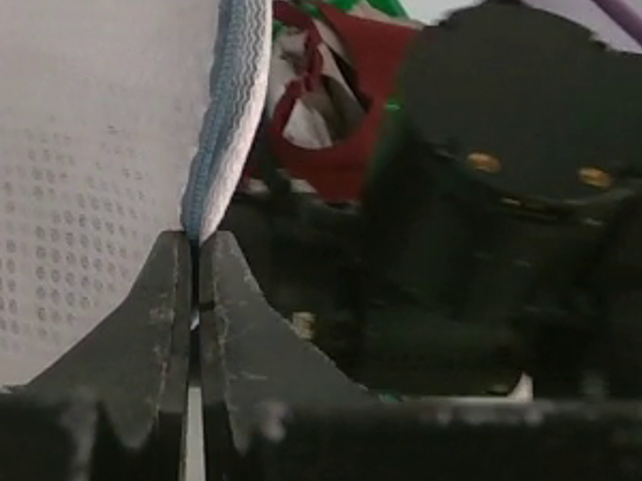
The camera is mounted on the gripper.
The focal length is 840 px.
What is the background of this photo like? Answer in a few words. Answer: Cluttered with dark and red items
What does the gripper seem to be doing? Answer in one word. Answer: Grasping
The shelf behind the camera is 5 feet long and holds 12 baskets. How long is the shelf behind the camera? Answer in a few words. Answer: 5 feet long
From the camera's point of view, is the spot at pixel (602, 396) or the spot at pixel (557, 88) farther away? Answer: I'd go with the spot at pixel (602, 396).
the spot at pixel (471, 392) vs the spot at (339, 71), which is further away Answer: The spot at (339, 71) is more distant.
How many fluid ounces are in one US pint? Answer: There are 16 US fluid ounces in one US pint.
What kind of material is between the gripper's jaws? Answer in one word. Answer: Fabric
